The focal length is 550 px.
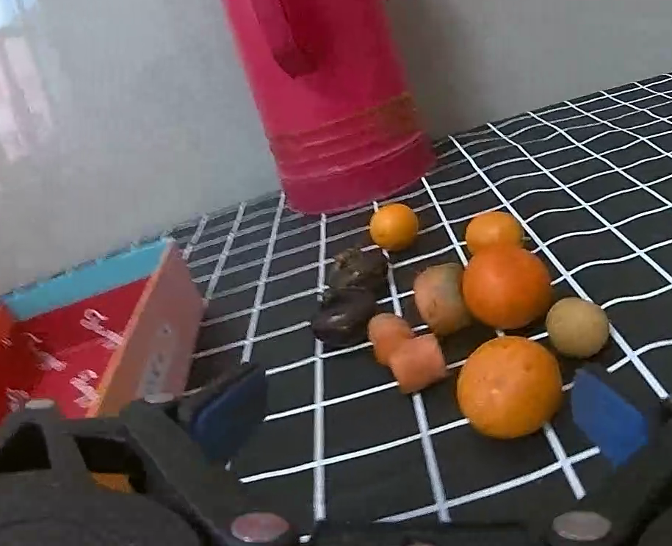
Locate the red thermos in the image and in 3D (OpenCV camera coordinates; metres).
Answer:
[319, 35], at (-0.018, -0.187, 0.405)

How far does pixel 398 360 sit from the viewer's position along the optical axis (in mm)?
230

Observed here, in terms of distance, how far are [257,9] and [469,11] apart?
0.270 metres

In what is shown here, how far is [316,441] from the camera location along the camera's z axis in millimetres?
231

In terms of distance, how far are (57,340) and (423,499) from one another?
0.326 m

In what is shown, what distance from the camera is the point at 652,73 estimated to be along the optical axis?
0.545 meters

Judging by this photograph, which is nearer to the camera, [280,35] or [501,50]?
[280,35]

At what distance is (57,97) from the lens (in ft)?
1.845

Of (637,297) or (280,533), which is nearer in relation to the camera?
(280,533)

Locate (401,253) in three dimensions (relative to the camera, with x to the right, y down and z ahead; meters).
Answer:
(0.043, -0.013, 0.360)

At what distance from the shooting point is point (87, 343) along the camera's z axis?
1.284 ft

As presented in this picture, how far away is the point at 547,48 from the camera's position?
1.772 feet

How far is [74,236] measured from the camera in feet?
2.068

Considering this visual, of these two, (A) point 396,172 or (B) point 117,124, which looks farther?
(B) point 117,124

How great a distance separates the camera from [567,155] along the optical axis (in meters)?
0.417

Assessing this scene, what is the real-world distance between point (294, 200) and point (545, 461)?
14.36 inches

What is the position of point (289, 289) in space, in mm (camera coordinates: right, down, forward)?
(-31, 11, 368)

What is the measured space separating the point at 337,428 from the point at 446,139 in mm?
398
